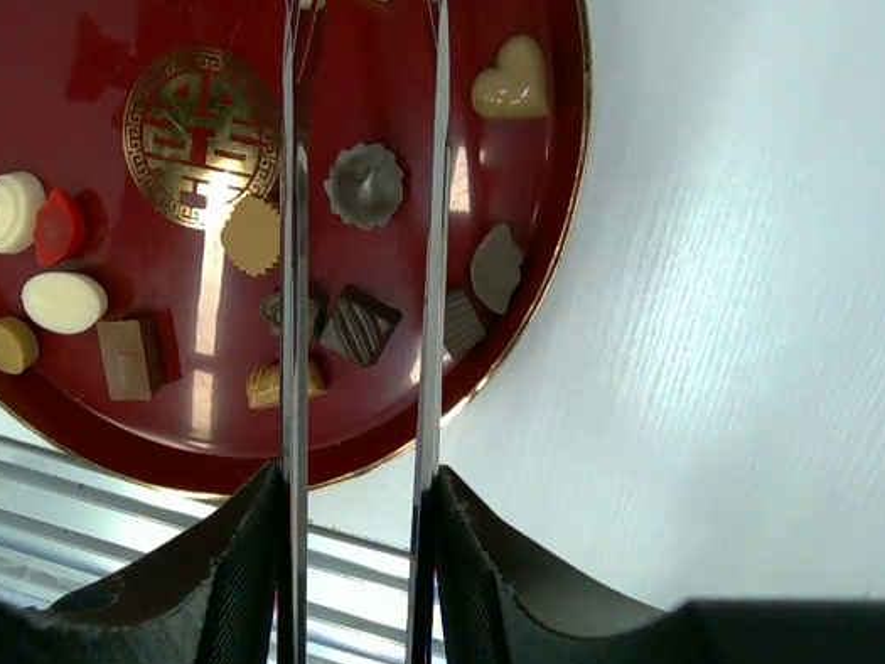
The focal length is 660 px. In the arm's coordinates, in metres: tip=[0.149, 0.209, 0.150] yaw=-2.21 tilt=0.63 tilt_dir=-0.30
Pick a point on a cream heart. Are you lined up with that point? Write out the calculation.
Cream heart: at (511, 90)
Going straight down, the gripper lands at: (437, 361)
Error right in the picture ≈ 0.023 m
Error up in the picture ≈ 0.100 m
Picture right, in the arm's axes = (cos(yaw), sin(yaw)) = (cos(-2.21), sin(-2.21)) = (-0.597, -0.803)
Picture up, in the arm's axes = (-sin(yaw), cos(yaw)) = (0.803, -0.597)
Move = error right * picture right + error up * picture up = 0.023 * (-0.597, -0.803) + 0.100 * (0.803, -0.597) = (0.067, -0.078) m
Target = tip + move = (0.149, 0.209) + (0.067, -0.078) = (0.216, 0.131) m
Distance to move = sqrt(0.067^2 + (-0.078)^2) = 0.103 m
Lined up (within 0.02 m)? 0.103 >= 0.02, so no
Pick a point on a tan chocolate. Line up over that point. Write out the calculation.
Tan chocolate: at (134, 373)
Going straight down, the gripper lands at: (437, 361)
Error right in the picture ≈ -0.133 m
Error up in the picture ≈ -0.010 m
Picture right, in the arm's axes = (cos(yaw), sin(yaw)) = (cos(-2.21), sin(-2.21)) = (-0.597, -0.803)
Picture up, in the arm's axes = (-sin(yaw), cos(yaw)) = (0.803, -0.597)
Move = error right * picture right + error up * picture up = -0.133 * (-0.597, -0.803) + (-0.010) * (0.803, -0.597) = (0.071, 0.113) m
Target = tip + move = (0.149, 0.209) + (0.071, 0.113) = (0.220, 0.322) m
Distance to move = sqrt(0.071^2 + 0.113^2) = 0.133 m
Already lined up (within 0.02 m)? 0.133 >= 0.02, so no
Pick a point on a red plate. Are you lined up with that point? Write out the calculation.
Red plate: at (24, 83)
Going straight down, the gripper lands at: (437, 361)
Error right in the picture ≈ -0.180 m
Error up in the picture ≈ 0.111 m
Picture right, in the arm's axes = (cos(yaw), sin(yaw)) = (cos(-2.21), sin(-2.21)) = (-0.597, -0.803)
Picture up, in the arm's axes = (-sin(yaw), cos(yaw)) = (0.803, -0.597)
Move = error right * picture right + error up * picture up = -0.180 * (-0.597, -0.803) + 0.111 * (0.803, -0.597) = (0.197, 0.078) m
Target = tip + move = (0.149, 0.209) + (0.197, 0.078) = (0.346, 0.287) m
Distance to move = sqrt(0.197^2 + 0.078^2) = 0.212 m
Lined up (within 0.02 m)? 0.212 >= 0.02, so no
